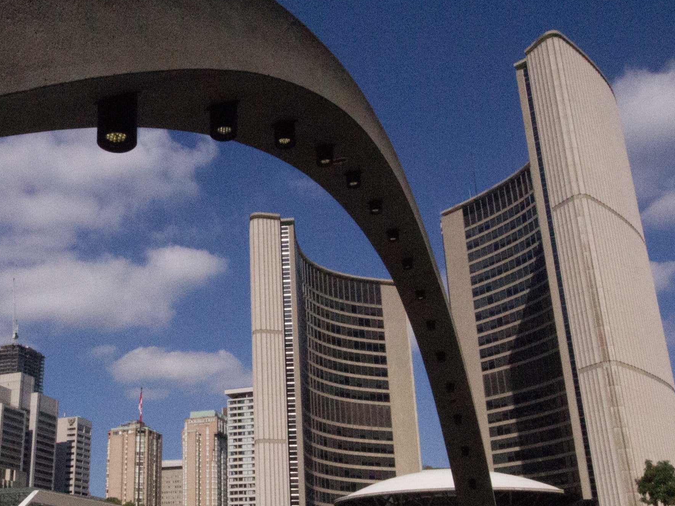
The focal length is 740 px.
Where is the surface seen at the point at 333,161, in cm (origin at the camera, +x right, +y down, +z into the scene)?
(-12, -97, 853)

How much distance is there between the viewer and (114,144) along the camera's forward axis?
441 centimetres

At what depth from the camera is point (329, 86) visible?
6.78 meters

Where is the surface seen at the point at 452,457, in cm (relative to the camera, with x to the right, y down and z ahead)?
(285, 540, 2013)

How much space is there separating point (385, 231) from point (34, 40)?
377 inches

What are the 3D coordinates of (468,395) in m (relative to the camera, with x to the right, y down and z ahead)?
(2.93, 3.43, 18.51)

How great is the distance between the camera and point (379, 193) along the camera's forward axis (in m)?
10.6

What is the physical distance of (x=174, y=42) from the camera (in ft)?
14.0

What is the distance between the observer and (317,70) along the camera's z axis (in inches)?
254

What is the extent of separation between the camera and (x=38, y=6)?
3.45m

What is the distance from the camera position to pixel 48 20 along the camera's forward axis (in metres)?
3.50

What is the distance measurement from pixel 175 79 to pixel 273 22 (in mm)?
1318

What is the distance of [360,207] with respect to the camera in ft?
37.4

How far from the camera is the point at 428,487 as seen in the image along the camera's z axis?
3049 inches
